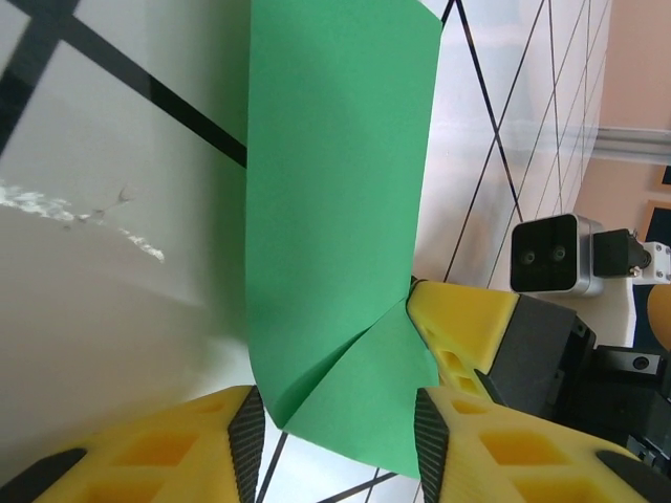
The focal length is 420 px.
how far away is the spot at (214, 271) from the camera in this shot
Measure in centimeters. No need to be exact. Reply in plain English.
The camera is 9 centimeters from the spot at (214, 271).
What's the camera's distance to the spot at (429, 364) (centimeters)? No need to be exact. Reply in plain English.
It's roughly 17 centimeters from the lens.
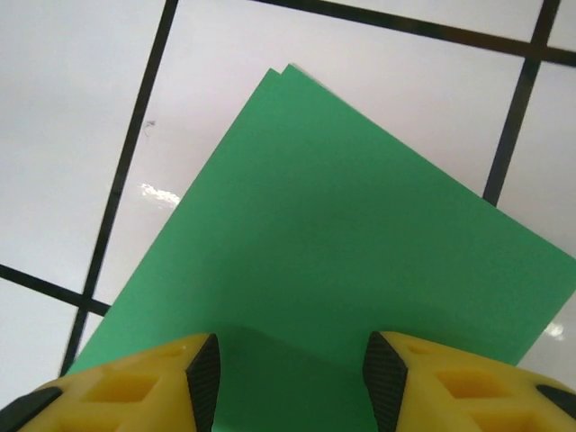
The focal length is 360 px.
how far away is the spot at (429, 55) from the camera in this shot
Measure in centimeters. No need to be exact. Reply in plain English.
The camera is 9 centimeters from the spot at (429, 55).
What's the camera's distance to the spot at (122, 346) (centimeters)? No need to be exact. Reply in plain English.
It's roughly 10 centimeters from the lens.
